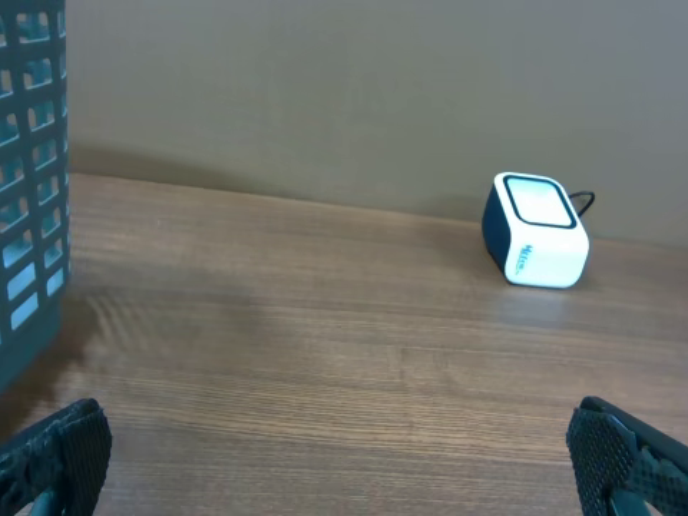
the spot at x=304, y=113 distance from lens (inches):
22.7
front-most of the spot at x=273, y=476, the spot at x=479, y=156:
spot at x=273, y=476
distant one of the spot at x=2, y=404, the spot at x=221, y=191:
spot at x=221, y=191
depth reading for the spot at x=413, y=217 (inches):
24.4
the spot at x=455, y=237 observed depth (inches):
23.1
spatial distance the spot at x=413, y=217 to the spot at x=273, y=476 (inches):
16.4
